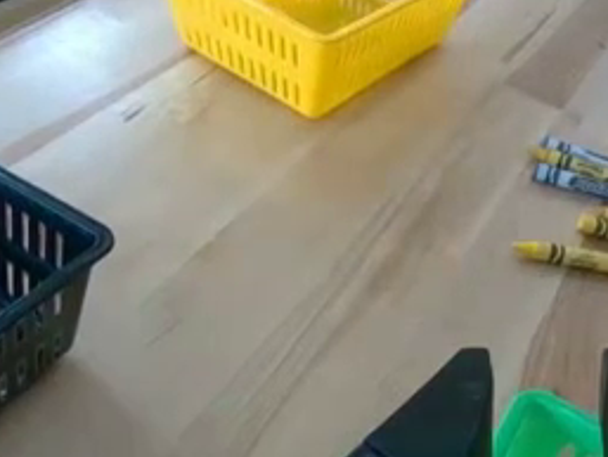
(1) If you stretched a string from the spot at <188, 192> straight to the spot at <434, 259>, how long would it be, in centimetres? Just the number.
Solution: 10.9
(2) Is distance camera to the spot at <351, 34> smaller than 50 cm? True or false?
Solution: True.
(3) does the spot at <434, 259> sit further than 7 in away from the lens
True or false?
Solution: True.
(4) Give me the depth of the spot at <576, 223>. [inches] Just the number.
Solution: 14.0
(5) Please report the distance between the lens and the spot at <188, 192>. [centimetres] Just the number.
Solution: 35.0
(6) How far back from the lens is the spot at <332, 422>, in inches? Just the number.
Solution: 10.7
